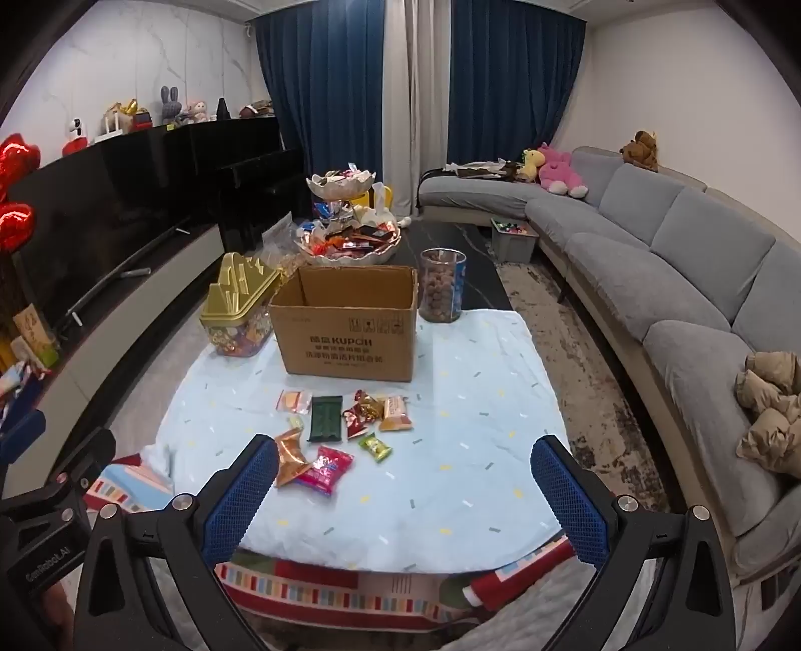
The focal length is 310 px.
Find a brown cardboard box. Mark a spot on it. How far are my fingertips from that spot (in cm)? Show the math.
Where the fingertips would meet: at (407, 429), depth ≈ 12.9 cm
Brown cardboard box: at (346, 322), depth ≈ 45.6 cm
Ahead = object depth − fingertip depth = 45.6 − 12.9 = 32.7 cm
Right of the fingertips ≈ -8.9 cm
Down from the fingertips ≈ -7.0 cm
Straight-line distance = √(ahead² + right² + down²) = √(32.7² + (-8.9)² + (-7.0)²) = 34.6 cm
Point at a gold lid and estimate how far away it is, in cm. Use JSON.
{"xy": [243, 281], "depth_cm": 56.0}
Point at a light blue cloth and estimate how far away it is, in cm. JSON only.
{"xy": [454, 500], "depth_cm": 36.4}
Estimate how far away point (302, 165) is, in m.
2.393
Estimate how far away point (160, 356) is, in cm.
119.7
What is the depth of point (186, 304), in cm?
143.7
